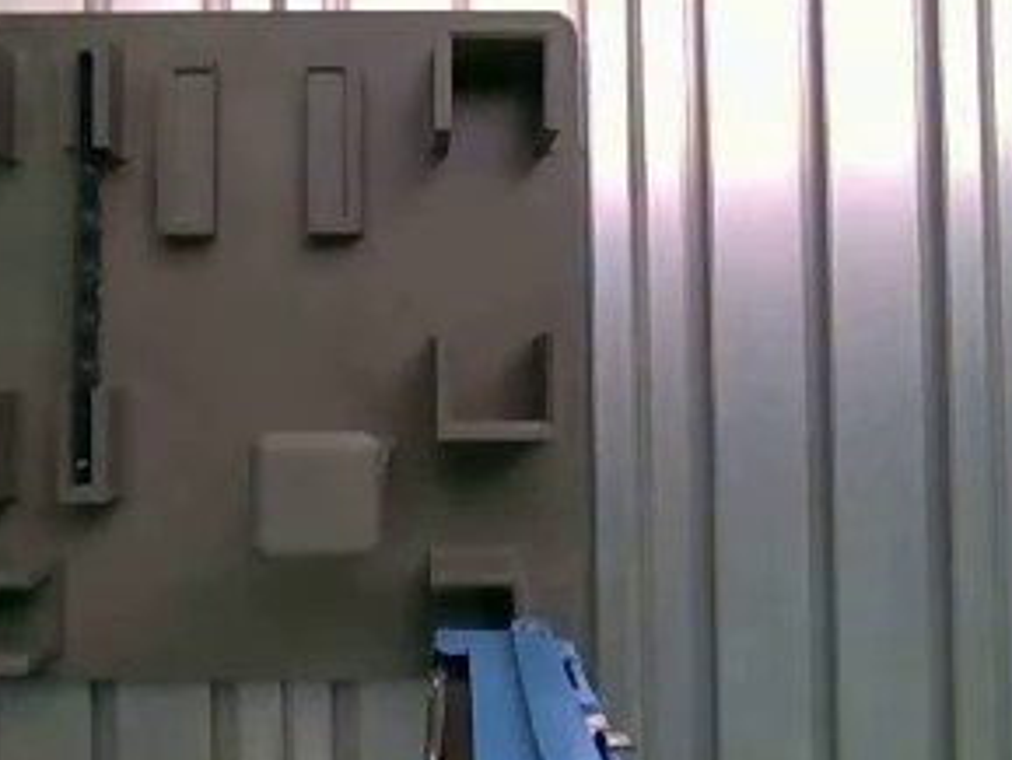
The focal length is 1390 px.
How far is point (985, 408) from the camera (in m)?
0.460
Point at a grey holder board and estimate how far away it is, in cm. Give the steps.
Location: (264, 257)
Opposite edges: (266, 15), (266, 677)
Size in the image = 677 - 15 = 662 px
Physical size ≈ 21.4 cm
Distance from the camera = focal length × physical size / size in the image = 1390 × 21.4 / 662 = 44.9 cm
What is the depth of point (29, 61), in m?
0.447
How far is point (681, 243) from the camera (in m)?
0.460
